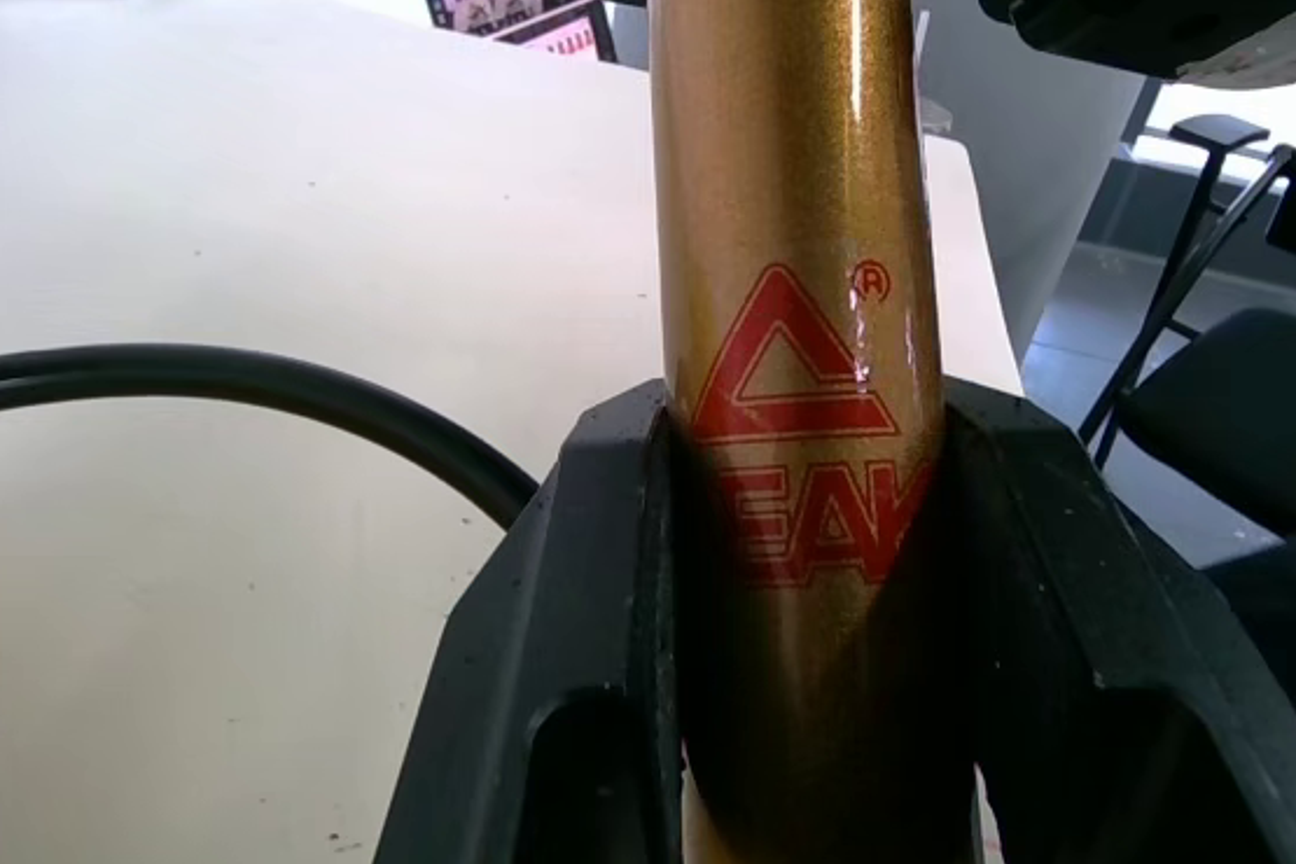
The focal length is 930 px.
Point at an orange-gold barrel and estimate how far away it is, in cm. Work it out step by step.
Pixel: (797, 295)
Edge pixels: (665, 336), (934, 324)
Size in the image = sqrt((934 - 665)^2 + (336 - 324)^2) = 269 px
Real size ≈ 2.3 cm
Distance from the camera = focal length * real size / size in the image = 930 * 2.3 / 269 = 8.0 cm
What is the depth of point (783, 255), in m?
0.076
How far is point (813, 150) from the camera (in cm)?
7.7
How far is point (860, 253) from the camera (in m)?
0.077
